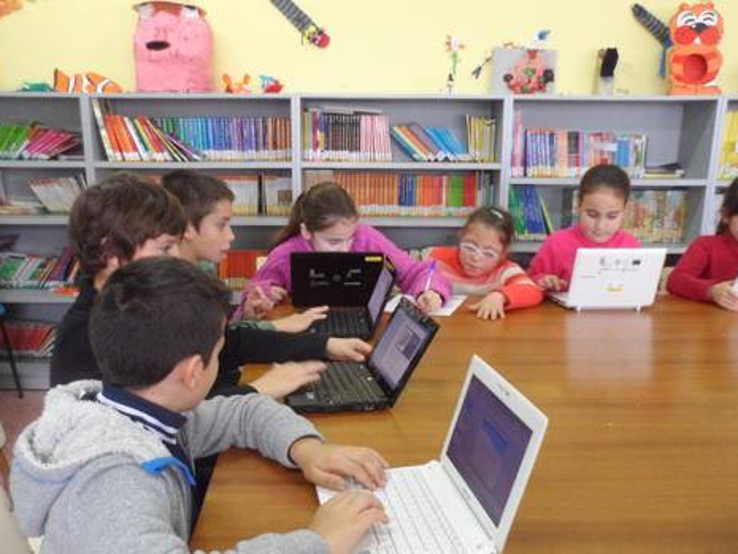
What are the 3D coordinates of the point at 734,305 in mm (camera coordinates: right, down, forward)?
(1113, 87, 1879)

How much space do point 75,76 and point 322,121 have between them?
4.20ft

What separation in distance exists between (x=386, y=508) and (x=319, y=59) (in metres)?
2.77

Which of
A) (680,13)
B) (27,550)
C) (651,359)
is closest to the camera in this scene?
(27,550)

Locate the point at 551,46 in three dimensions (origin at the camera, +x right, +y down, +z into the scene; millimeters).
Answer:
(955, -1206, 3205)

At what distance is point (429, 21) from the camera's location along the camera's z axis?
3.16 metres

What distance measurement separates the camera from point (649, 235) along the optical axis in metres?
3.31

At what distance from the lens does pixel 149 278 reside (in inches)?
34.3

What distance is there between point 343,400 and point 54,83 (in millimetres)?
2765

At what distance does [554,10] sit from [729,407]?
2.56 metres

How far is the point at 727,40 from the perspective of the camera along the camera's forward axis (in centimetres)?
322

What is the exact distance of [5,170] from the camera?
328 cm

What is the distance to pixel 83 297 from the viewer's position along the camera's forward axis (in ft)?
4.22

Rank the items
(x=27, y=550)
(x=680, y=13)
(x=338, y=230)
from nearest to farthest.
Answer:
(x=27, y=550) < (x=338, y=230) < (x=680, y=13)

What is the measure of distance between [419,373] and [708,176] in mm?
2494

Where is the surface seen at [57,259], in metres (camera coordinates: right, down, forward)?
(-1.73, -0.10, 3.33)

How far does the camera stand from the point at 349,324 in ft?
5.47

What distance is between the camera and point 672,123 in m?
3.35

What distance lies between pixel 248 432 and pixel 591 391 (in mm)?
711

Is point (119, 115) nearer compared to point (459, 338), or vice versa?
point (459, 338)

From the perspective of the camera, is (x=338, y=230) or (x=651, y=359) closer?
(x=651, y=359)

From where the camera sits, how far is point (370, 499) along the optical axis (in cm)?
82

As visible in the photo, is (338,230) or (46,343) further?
(46,343)
